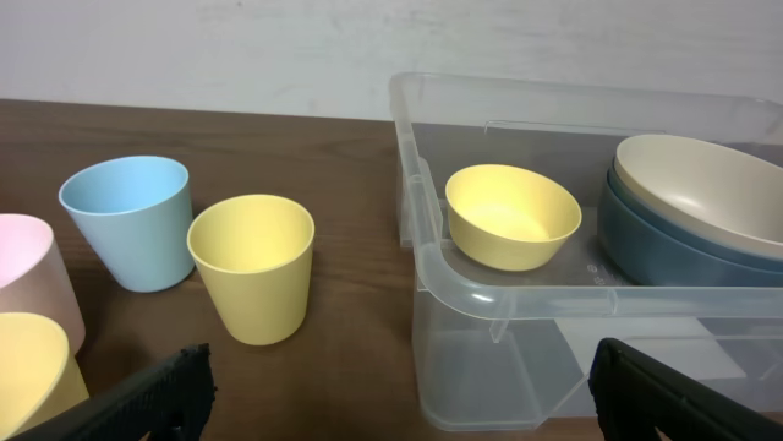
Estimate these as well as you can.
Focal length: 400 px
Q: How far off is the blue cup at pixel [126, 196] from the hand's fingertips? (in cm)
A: 30.4
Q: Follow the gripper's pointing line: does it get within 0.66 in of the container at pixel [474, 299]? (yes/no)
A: No.
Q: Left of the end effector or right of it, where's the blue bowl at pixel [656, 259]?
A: right
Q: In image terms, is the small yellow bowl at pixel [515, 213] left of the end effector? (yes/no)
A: No.
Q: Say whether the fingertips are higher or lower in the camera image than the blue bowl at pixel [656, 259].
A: Lower.
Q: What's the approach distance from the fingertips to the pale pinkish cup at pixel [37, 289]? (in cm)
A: 10.3
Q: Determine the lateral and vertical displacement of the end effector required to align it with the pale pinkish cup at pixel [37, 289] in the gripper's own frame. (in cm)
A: left by 19.2, down by 5.4
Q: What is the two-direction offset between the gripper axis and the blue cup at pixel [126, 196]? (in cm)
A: left by 21.0, down by 4.7
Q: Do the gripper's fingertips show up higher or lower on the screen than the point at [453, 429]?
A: Higher.
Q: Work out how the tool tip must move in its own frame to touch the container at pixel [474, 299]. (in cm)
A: right by 3.2, down by 2.4, forward by 5.6
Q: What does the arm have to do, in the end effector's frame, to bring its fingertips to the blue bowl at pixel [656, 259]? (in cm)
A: right by 20.6, down by 9.0, forward by 19.4
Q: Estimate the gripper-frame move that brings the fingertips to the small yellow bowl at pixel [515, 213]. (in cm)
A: right by 12.3, down by 9.8, forward by 29.5
